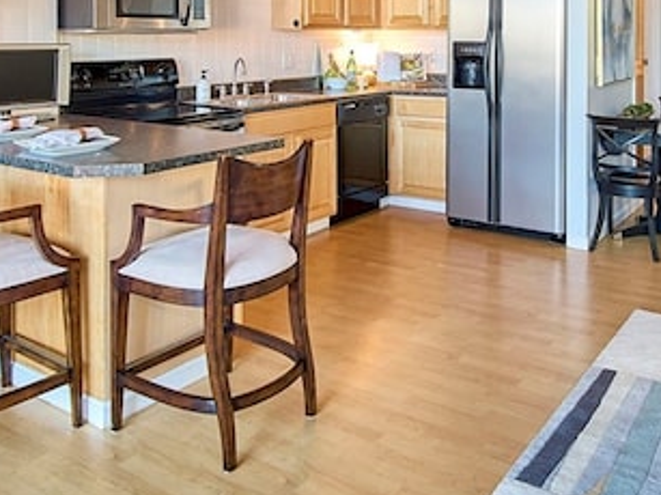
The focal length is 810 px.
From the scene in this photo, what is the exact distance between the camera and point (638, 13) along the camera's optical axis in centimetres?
647

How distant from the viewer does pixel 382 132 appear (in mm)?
6032

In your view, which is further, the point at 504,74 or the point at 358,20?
the point at 358,20

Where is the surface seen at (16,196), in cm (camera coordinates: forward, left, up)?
(315, 115, 20)

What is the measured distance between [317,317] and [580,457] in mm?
1630

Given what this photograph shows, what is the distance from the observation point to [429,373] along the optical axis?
126 inches

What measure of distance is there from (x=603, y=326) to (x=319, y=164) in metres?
2.44

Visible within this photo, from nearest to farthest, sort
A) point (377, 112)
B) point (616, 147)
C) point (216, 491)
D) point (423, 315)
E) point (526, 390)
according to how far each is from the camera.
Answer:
1. point (216, 491)
2. point (526, 390)
3. point (423, 315)
4. point (616, 147)
5. point (377, 112)

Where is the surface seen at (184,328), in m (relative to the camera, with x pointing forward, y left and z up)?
(3.16, 0.54, -0.29)

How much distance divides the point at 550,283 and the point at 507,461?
197 centimetres

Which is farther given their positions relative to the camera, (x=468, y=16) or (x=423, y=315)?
(x=468, y=16)

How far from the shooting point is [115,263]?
270 centimetres

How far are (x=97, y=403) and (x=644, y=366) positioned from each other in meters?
2.01

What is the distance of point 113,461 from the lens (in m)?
2.64

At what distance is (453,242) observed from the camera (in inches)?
206

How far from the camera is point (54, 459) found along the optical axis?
267 centimetres

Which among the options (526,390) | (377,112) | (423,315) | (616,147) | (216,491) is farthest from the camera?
(377,112)

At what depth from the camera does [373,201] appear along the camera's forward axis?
607 cm

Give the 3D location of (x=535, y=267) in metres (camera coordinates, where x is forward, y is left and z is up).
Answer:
(4.62, -1.18, -0.12)

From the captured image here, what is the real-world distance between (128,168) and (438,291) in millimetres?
2113

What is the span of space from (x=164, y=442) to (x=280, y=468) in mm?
431

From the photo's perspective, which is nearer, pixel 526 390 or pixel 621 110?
pixel 526 390

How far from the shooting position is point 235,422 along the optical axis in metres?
2.81
